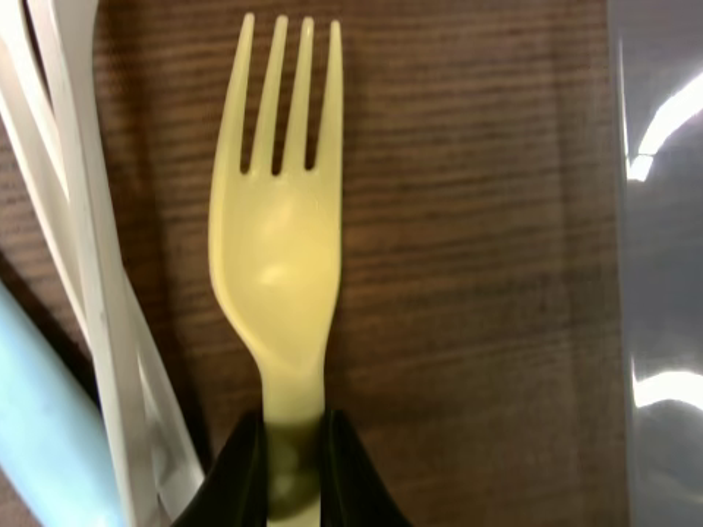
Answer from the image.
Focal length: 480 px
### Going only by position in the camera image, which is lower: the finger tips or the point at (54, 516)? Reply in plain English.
In the camera image, the point at (54, 516) appears lower than the finger tips.

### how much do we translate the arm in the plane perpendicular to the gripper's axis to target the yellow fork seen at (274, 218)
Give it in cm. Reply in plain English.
0.3 cm left and 4.1 cm up.

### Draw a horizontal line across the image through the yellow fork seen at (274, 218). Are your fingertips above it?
No.

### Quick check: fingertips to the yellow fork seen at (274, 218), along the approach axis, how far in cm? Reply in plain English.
About 1.3 cm along the axis.

